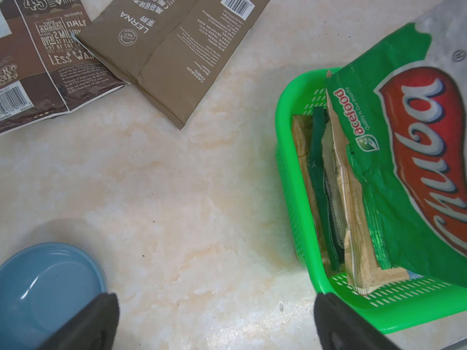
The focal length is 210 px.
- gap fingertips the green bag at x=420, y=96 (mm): 192
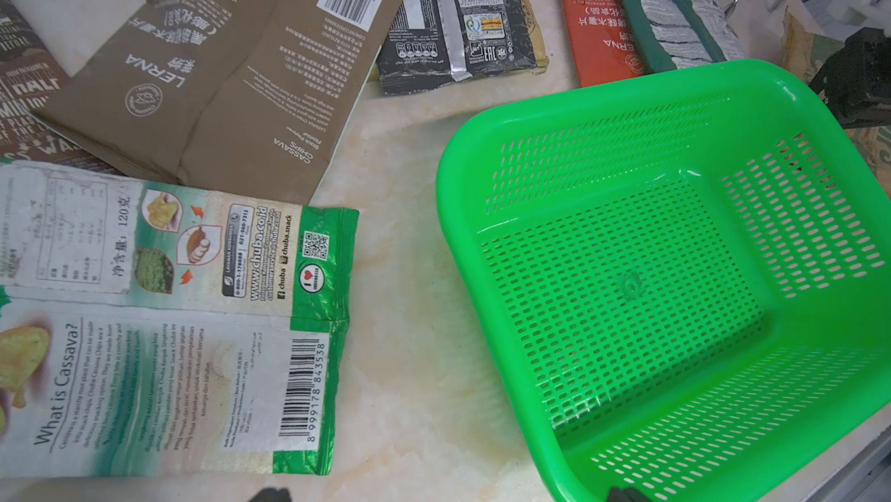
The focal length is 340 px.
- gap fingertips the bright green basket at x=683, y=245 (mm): 360
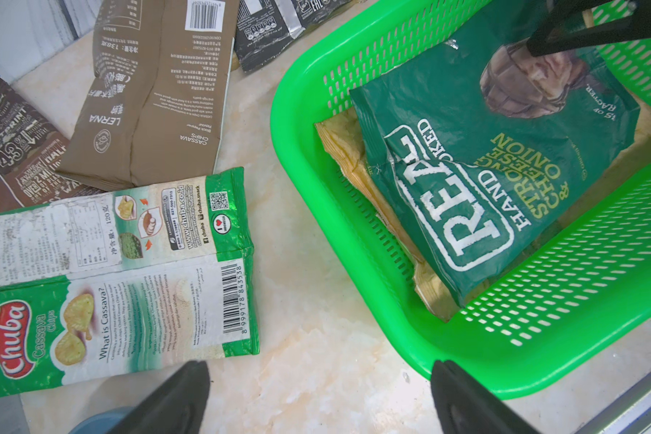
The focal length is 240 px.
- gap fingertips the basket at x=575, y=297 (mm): 191
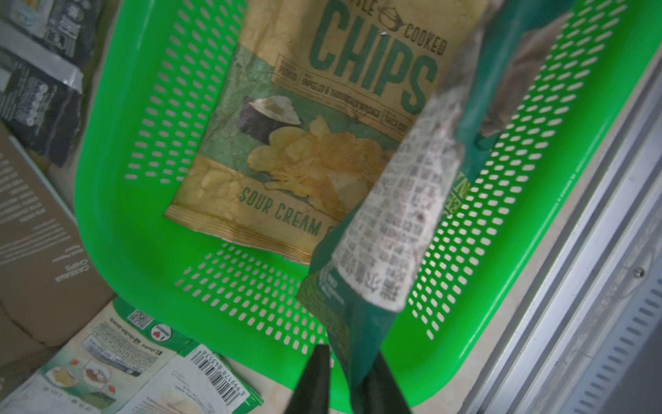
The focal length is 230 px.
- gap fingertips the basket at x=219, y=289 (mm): 117
